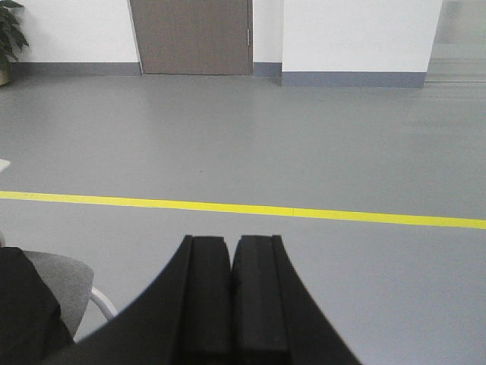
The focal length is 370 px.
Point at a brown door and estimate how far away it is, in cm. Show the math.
Position in the image: (191, 36)
Opposite edges: (136, 37), (252, 37)
Size in pixels = 252 − 136 = 116 px
True size ≈ 92.6 cm
Distance from the camera = focal length × true size ÷ size in pixels = 370 × 92.6 ÷ 116 = 295.4 cm
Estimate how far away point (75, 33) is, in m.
3.05
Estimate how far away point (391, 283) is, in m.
1.20
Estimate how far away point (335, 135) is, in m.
2.05
